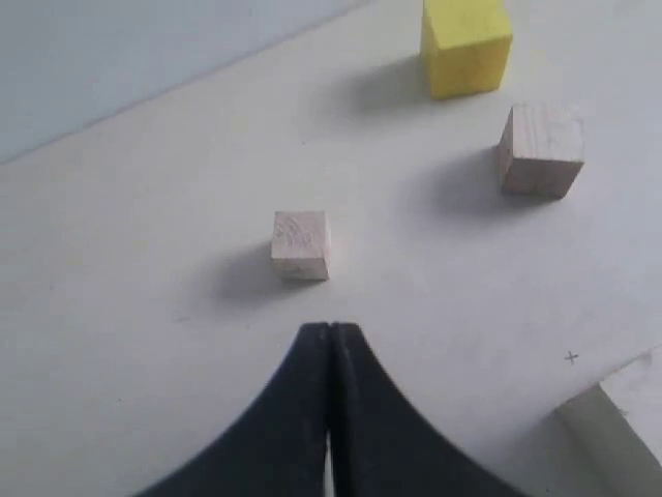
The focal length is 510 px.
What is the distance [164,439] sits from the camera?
1.156 feet

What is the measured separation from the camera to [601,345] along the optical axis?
0.350 metres

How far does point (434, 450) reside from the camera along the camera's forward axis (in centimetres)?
6.9

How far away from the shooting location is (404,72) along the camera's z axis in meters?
0.481

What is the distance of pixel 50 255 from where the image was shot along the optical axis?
16.96 inches

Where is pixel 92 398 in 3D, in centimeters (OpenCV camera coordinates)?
(-17.1, 12.5, 37.1)

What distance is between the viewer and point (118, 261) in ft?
1.382

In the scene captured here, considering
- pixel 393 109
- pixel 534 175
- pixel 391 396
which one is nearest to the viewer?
pixel 391 396

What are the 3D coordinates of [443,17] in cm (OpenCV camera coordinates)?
(9.4, -17.2, 42.5)

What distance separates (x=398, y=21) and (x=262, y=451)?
1.667 ft

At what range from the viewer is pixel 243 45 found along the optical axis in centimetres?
49.9

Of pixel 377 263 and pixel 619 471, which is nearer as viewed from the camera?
pixel 619 471

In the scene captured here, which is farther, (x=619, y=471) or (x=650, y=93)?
(x=650, y=93)

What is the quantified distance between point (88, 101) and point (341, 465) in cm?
47.3

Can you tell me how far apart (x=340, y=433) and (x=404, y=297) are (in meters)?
0.297

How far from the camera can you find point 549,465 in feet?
1.050

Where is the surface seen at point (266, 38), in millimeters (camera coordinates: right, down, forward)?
(-62, -184, 506)

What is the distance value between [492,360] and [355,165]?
0.630ft

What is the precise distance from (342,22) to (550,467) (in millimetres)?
427

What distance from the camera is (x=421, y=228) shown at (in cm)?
40.5

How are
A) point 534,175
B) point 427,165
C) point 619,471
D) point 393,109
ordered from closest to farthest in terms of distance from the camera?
point 619,471, point 534,175, point 427,165, point 393,109

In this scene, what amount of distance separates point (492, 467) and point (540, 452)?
0.031 metres

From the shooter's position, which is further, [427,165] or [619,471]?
[427,165]
